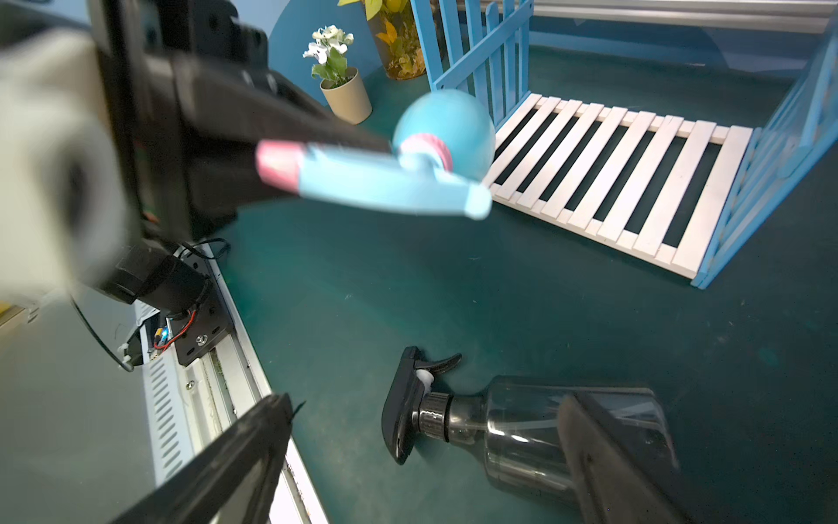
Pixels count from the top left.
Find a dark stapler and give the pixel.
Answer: I can't tell, because I don't see any dark stapler.
